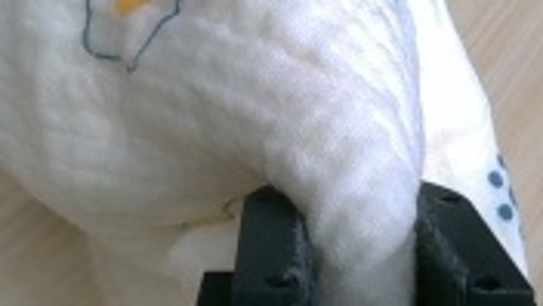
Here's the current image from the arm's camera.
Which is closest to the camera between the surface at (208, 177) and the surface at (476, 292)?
The surface at (476, 292)
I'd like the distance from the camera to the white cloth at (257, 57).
9.2 cm
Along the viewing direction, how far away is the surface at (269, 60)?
9.1 cm
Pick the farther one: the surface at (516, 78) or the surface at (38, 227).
The surface at (516, 78)
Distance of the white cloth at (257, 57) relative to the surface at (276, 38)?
0.4 cm
